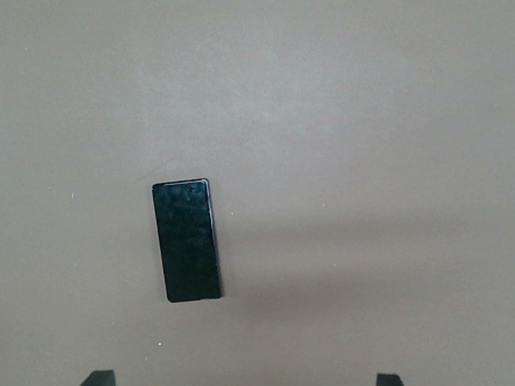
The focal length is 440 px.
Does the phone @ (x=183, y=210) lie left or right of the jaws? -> Left.
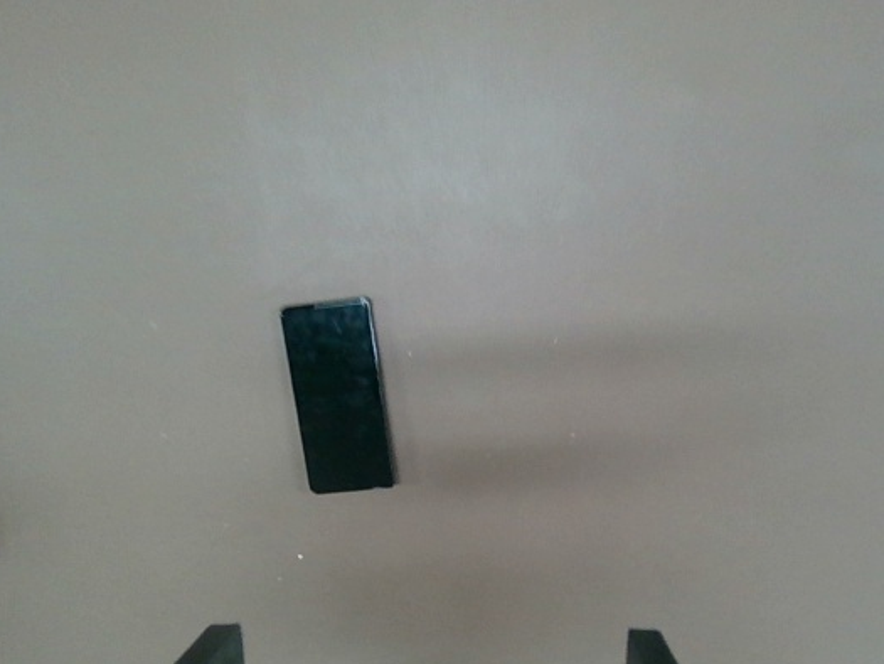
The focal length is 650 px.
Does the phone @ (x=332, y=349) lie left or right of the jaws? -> Left.
